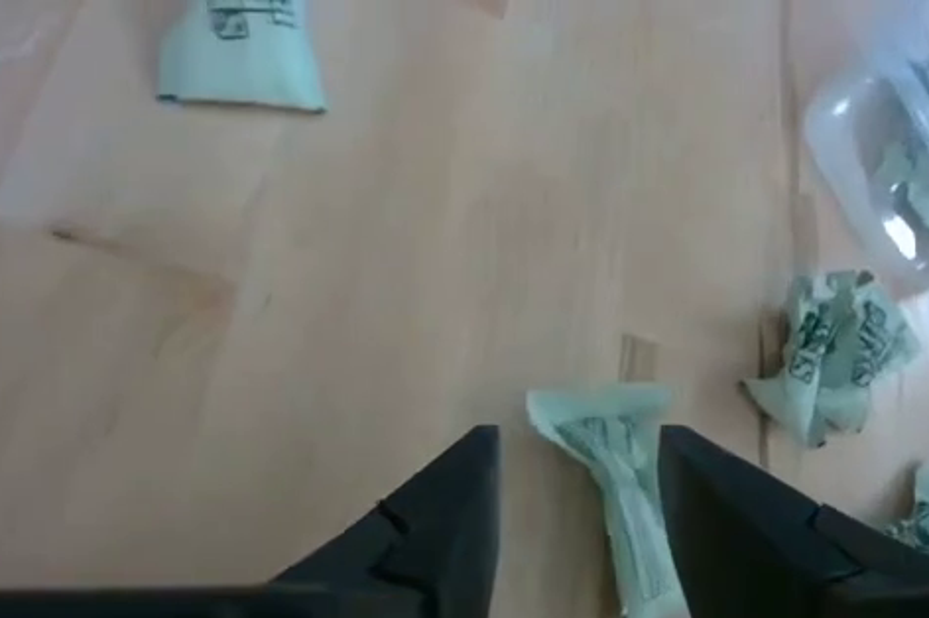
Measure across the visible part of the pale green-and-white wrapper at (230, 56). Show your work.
Physical size ≈ 3.0 cm
Edge pixels: (162, 56), (313, 56)
Apparent size = 313 − 162 = 151 px
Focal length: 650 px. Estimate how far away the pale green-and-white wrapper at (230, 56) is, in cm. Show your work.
Depth = focal length × physical size / apparent size = 650 × 3.0 / 151 = 12.9 cm
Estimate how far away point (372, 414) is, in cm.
13.1
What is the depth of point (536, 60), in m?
0.174
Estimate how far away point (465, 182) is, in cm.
15.5
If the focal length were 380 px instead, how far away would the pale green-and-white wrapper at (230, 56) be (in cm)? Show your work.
Depth = focal length × physical size / apparent size = 380 × 3.0 / 151 = 7.5 cm
